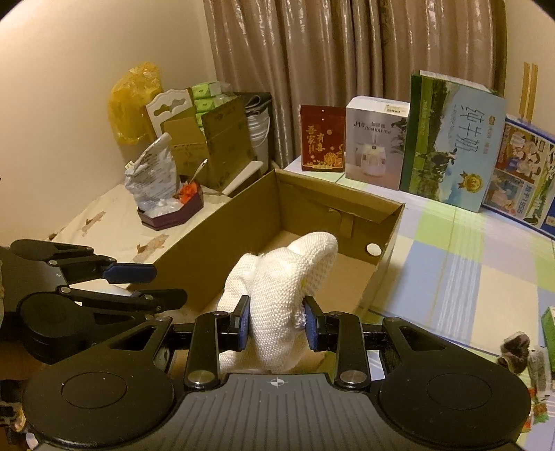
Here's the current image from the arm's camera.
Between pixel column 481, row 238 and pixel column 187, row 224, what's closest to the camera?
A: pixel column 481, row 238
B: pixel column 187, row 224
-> A
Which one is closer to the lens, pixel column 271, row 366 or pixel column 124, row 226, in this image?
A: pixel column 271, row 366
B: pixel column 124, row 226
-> A
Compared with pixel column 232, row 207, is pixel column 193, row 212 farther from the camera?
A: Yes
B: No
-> A
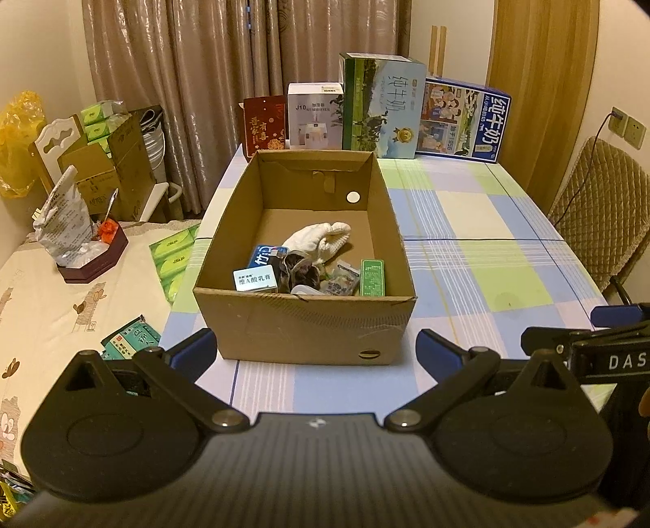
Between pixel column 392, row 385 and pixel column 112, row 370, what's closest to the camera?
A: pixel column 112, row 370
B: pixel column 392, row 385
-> A
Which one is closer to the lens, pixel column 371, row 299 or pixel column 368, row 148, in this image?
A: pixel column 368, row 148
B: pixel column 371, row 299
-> B
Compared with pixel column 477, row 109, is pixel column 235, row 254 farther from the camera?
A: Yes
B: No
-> B
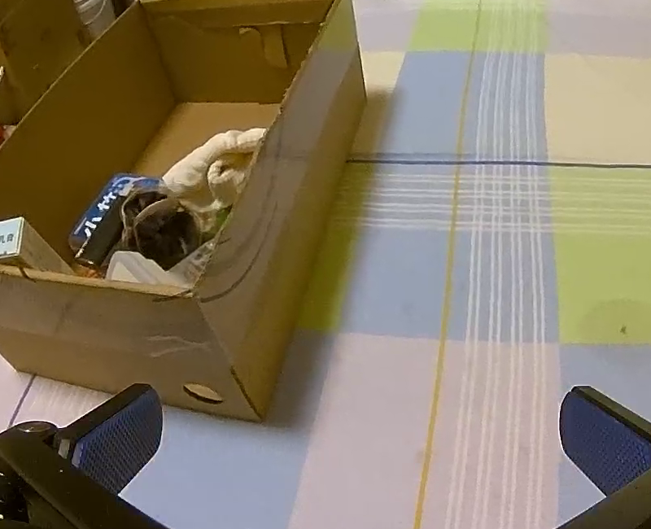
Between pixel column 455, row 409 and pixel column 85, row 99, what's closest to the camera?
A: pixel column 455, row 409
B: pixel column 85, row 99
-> A
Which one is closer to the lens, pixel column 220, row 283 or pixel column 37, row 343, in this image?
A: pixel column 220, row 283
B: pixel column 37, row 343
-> A
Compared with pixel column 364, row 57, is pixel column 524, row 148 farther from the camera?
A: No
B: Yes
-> A
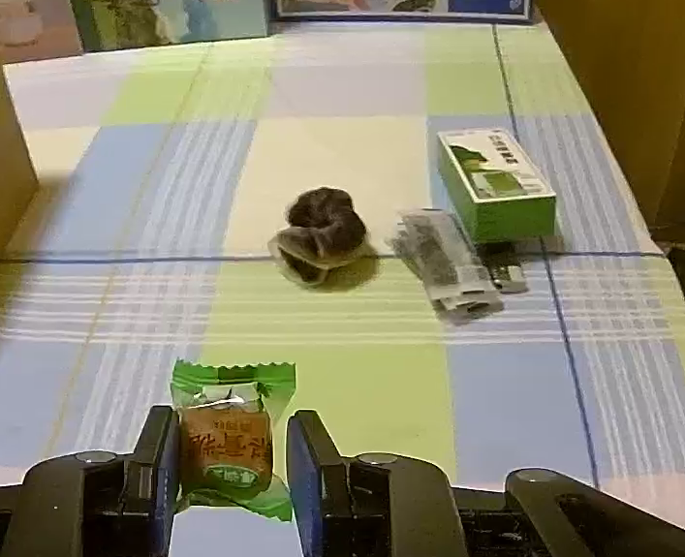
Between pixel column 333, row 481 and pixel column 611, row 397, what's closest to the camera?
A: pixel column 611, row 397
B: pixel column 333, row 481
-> B
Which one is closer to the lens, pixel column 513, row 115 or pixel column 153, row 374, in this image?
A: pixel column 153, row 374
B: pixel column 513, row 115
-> A
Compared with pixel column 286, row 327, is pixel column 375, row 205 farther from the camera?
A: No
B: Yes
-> B
